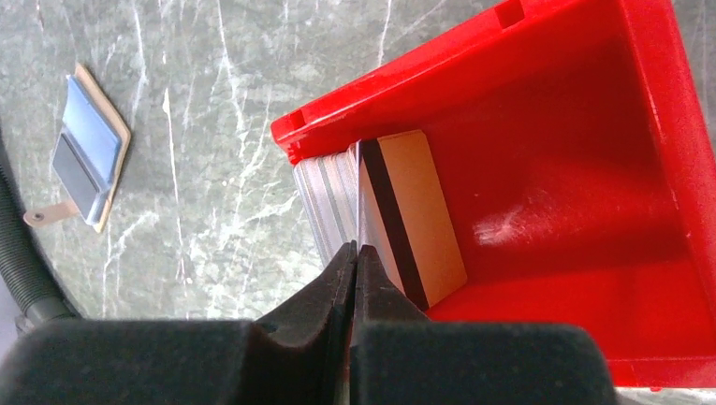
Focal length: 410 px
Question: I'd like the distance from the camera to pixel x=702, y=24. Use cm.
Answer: 14.7 cm

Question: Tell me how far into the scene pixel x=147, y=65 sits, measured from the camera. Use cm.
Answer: 35.6 cm

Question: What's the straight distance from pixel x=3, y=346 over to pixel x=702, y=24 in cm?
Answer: 103.5 cm

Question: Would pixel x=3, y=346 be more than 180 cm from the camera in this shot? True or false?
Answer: false

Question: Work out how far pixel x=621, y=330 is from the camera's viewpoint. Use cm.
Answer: 13.9 cm

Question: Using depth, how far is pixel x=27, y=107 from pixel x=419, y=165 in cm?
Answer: 55.6 cm

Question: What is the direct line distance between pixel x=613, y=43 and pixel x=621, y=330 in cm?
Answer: 10.9 cm

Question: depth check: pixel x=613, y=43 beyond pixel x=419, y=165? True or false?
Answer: false

